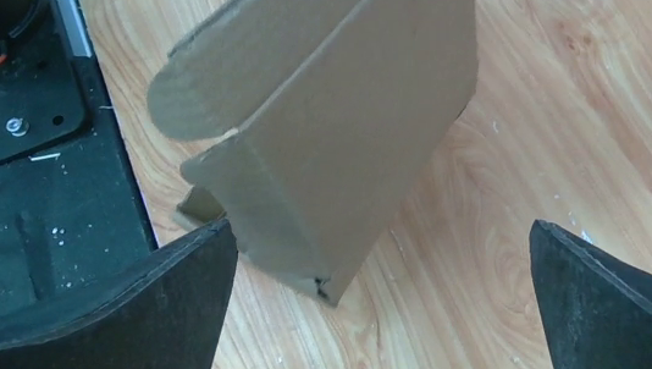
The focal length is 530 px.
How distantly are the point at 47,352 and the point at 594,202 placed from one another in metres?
0.275

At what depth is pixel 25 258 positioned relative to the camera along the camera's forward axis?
29.4cm

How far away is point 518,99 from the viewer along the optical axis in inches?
11.77

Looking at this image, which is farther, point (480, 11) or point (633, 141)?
point (480, 11)

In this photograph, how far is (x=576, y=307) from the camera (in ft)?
0.349

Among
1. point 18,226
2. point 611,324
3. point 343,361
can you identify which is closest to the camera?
point 611,324

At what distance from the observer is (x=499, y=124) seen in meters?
0.295

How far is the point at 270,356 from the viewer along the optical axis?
0.270 m

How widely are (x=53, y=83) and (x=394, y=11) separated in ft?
0.785

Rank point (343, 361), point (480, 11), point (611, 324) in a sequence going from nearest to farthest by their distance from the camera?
point (611, 324)
point (343, 361)
point (480, 11)

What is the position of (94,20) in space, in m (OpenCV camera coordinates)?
(-0.145, -0.104, 0.346)

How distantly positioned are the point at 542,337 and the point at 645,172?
0.112m

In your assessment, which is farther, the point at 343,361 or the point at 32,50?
the point at 32,50

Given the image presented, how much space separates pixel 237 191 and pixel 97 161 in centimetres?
17.9

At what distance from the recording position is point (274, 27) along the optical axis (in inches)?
5.24

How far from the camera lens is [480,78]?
0.306 meters

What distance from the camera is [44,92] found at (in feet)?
1.051

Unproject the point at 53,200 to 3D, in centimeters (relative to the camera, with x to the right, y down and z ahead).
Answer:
(-14.9, 0.9, 30.5)

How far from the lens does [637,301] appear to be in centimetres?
8.2

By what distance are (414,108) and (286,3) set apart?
0.084 m

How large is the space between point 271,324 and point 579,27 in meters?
0.254

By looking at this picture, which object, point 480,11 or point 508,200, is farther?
point 480,11

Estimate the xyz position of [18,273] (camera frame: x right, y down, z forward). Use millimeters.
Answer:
(-159, 46, 291)
